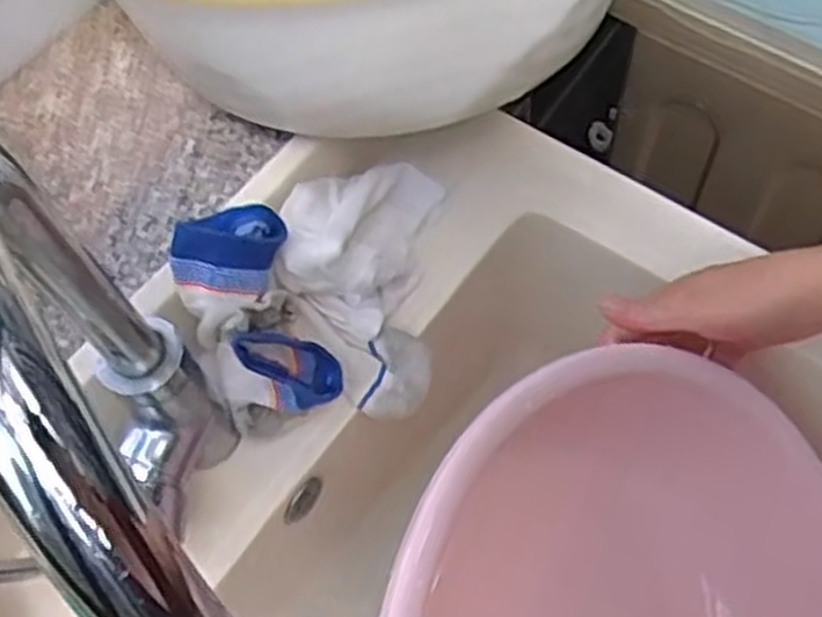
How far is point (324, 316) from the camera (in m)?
0.50
